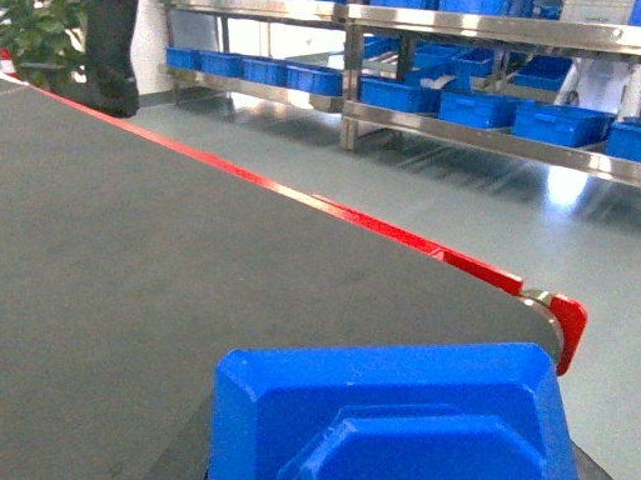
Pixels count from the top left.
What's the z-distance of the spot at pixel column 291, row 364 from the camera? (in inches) 2.6 in.
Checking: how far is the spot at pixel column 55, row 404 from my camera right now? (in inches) 14.4 in.
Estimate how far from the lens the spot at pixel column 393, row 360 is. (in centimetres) 6.8 cm.
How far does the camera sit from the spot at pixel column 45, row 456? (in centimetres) 32.4 cm.
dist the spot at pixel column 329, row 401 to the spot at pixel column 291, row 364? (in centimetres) 0.8 cm.
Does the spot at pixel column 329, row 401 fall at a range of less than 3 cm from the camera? Nope.
